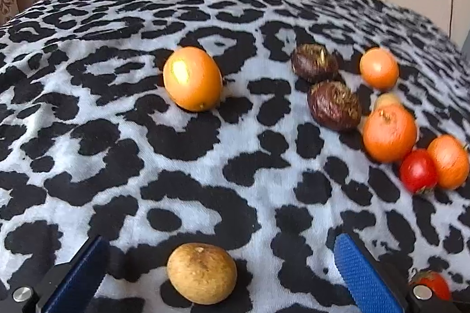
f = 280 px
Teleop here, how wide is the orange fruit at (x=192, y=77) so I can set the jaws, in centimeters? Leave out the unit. 3.6
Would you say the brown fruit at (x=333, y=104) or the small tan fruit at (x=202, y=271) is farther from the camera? brown fruit
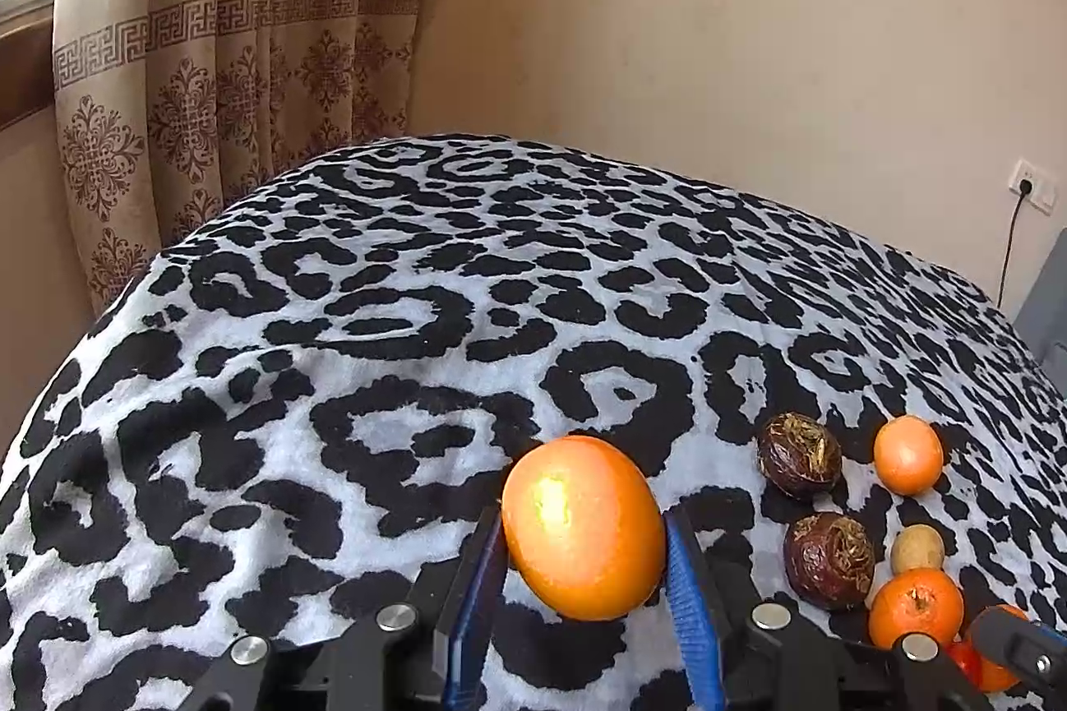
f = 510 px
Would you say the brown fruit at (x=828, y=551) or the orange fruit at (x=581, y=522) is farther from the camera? brown fruit
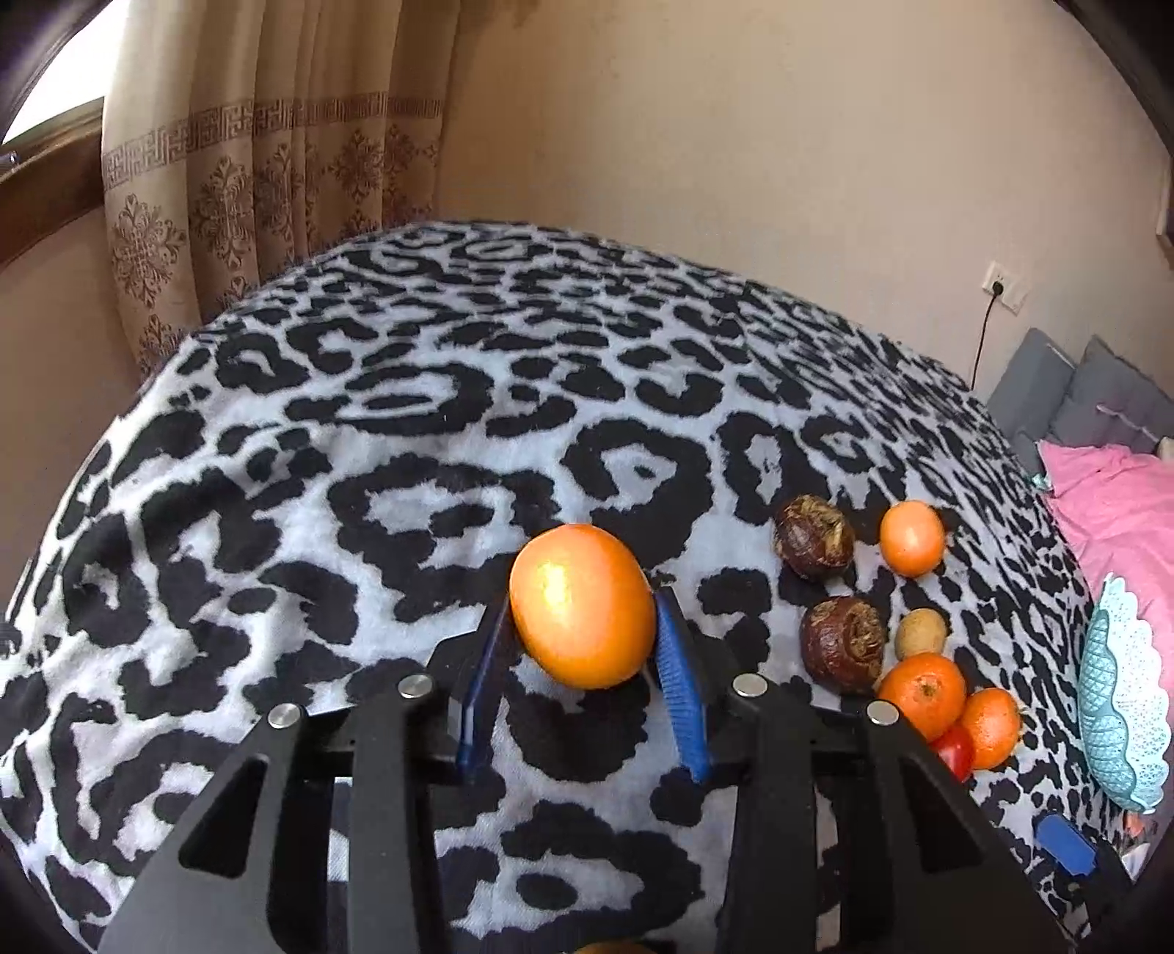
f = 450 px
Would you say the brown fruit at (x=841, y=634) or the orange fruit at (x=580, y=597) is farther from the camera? brown fruit
